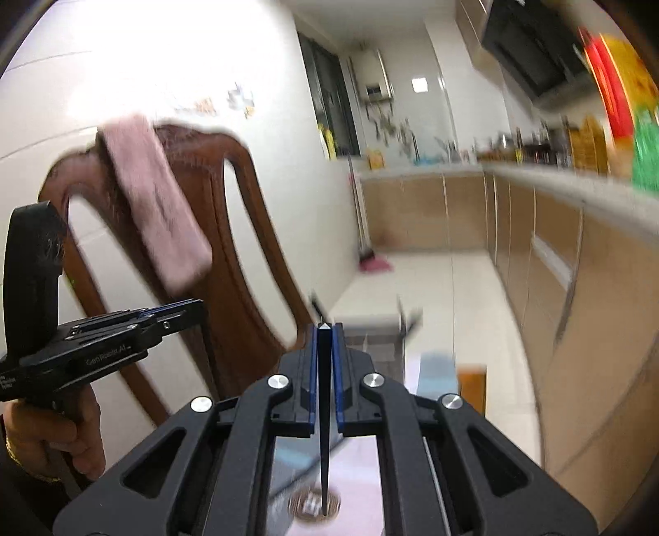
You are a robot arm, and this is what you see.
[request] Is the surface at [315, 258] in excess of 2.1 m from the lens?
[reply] no
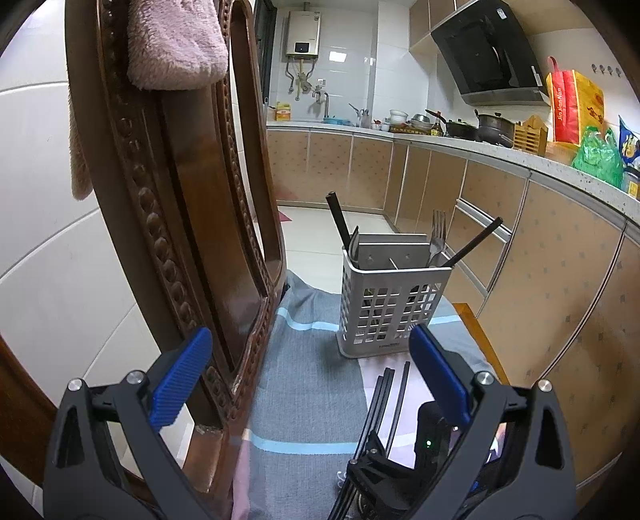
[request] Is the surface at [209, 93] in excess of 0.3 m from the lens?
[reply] no
